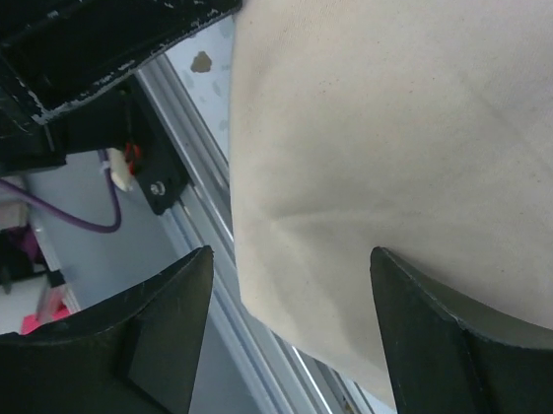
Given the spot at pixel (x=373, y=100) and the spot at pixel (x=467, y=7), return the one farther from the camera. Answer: The spot at pixel (x=373, y=100)
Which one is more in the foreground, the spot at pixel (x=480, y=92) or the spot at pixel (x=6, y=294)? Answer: The spot at pixel (x=480, y=92)
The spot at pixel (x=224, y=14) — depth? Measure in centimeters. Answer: 14.3cm
